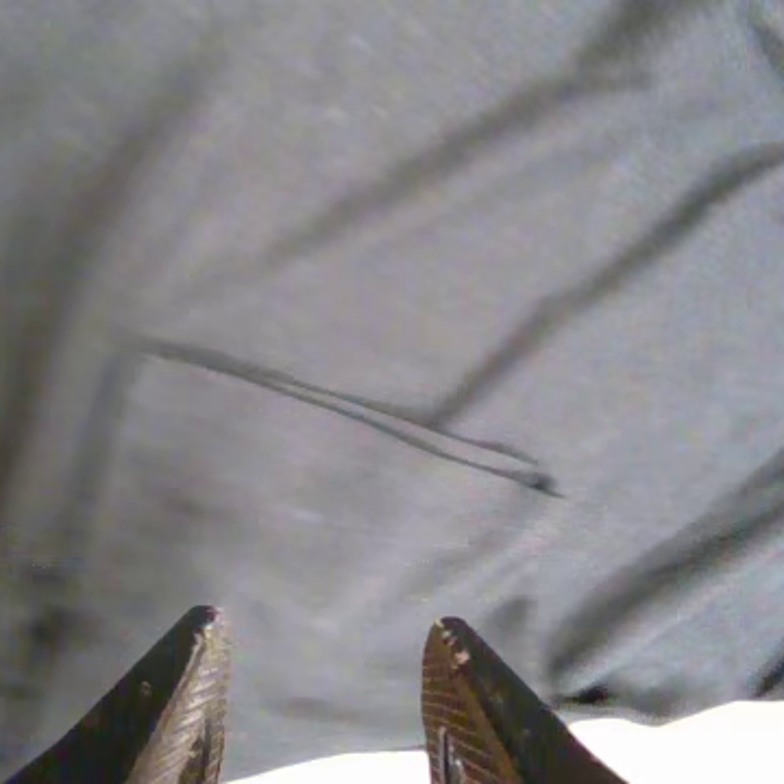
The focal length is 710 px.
Query: What distance lies between the garment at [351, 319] and the tips of the gripper (mm)? Leave out the unit.
Result: 146
